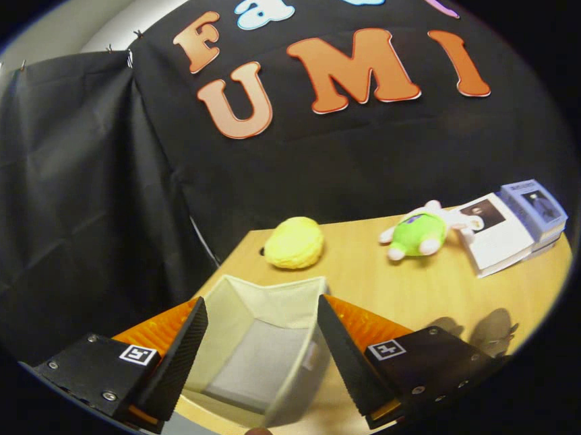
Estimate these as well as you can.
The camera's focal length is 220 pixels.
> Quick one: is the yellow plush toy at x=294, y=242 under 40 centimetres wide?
Yes
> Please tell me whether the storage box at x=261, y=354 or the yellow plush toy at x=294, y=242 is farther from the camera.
The yellow plush toy
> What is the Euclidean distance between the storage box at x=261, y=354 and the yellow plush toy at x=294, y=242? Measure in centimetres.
30.3 centimetres
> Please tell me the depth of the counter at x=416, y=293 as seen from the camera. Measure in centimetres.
31.8 centimetres
